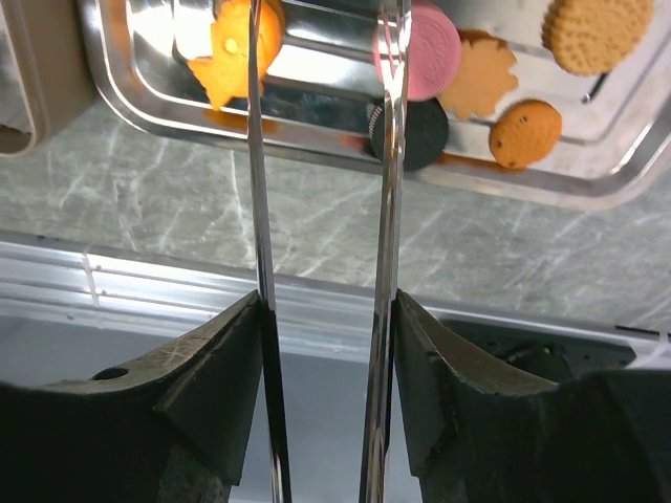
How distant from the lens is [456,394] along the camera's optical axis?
63 millimetres

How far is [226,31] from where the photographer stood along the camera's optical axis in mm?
207

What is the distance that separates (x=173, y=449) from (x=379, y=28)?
0.216m

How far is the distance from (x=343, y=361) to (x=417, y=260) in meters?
0.143

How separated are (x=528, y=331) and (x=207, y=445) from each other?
1.175 ft

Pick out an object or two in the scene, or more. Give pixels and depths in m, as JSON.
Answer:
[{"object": "cookies", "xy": [524, 133], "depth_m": 0.249}]

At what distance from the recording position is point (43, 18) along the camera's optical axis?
184 millimetres

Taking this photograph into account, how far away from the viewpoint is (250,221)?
11.89 inches

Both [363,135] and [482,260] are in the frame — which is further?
[482,260]

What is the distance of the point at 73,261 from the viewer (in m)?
0.325

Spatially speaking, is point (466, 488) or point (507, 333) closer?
point (466, 488)

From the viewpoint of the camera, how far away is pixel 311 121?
25.3cm

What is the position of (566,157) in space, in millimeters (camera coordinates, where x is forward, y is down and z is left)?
(269, -60, -147)

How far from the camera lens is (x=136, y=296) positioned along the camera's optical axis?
1.149 feet

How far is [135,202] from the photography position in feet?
0.956

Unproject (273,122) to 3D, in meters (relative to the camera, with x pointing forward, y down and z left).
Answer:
(0.252, -0.078, 0.043)

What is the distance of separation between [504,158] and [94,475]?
0.263 meters

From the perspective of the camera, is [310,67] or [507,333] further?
[507,333]
